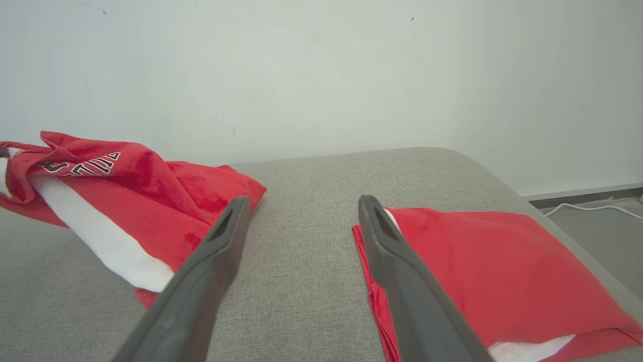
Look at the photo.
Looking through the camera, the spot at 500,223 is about 29 cm away.
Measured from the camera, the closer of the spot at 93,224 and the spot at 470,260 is the spot at 93,224.
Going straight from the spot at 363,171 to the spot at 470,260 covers 21 cm.
